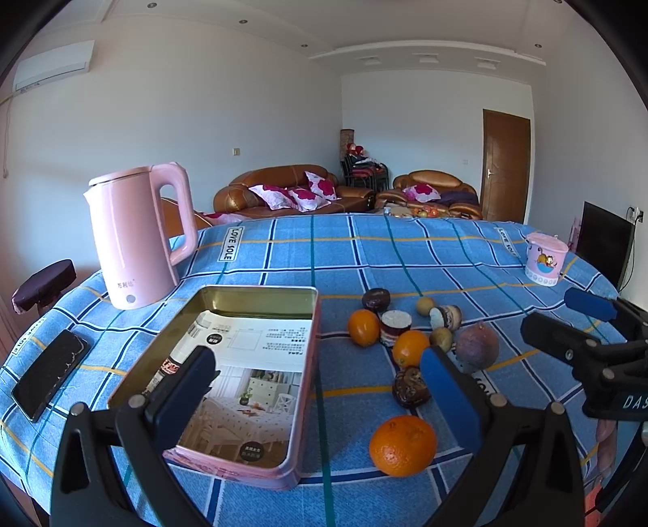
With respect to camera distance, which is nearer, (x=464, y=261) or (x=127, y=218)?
(x=127, y=218)

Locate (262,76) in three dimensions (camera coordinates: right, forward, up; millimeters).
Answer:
(-705, 2357, 2597)

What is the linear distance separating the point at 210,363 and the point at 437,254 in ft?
1.477

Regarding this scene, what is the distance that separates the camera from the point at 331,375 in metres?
0.219

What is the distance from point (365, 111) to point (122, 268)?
4.751 meters

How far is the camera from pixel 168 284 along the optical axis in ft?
1.189

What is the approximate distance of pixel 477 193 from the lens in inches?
131.77

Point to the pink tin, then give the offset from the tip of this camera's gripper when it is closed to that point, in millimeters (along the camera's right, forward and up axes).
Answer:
(243, 377), offset (-69, 84, -61)

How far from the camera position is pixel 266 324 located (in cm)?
28.7

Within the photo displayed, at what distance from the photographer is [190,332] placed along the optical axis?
25.8 centimetres

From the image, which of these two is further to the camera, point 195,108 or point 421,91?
point 421,91

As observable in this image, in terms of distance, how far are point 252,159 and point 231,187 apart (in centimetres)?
62.1

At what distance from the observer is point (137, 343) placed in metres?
0.237

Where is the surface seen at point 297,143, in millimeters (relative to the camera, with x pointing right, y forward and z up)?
(-290, 3253, 1966)

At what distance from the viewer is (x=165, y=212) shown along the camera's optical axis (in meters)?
1.035

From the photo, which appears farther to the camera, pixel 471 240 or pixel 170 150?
pixel 170 150

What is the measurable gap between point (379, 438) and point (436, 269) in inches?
13.31

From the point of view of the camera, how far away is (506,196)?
309.3cm
